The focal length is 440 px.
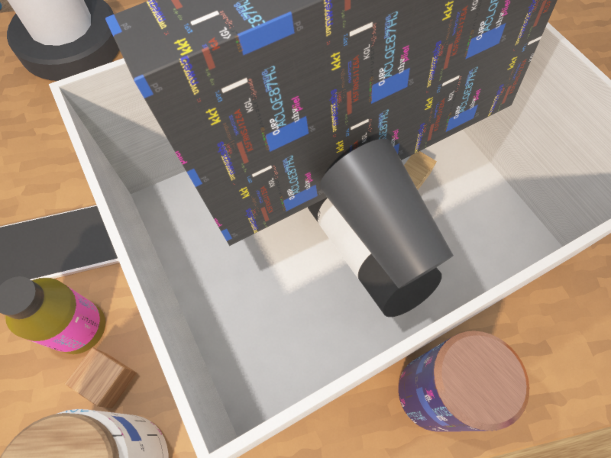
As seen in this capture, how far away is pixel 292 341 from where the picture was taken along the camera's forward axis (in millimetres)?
424

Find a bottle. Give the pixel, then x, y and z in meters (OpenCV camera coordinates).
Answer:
(51, 314), at (-0.201, 0.068, 0.346)

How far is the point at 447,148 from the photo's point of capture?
52.7 cm

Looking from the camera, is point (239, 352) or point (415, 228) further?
point (239, 352)

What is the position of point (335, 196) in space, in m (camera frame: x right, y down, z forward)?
(0.023, -0.025, 0.332)

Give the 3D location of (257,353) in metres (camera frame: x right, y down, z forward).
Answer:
(-0.046, 0.120, 0.418)

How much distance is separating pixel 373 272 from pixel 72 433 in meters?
0.241

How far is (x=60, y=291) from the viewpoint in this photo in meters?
0.358

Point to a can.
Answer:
(465,385)

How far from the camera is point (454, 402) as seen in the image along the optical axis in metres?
0.293

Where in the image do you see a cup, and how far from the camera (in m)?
(386, 211), 0.311 m

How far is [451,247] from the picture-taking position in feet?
1.546

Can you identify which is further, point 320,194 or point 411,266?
point 320,194

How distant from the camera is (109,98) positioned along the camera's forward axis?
1.210 feet

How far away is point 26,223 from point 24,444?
268 mm

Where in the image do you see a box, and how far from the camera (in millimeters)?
(315, 85), 275 millimeters

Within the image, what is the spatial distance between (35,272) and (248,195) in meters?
0.263

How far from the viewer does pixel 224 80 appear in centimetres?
23.9

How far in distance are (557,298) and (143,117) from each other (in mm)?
450

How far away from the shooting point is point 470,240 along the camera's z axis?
0.476 metres

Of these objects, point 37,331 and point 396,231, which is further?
point 37,331
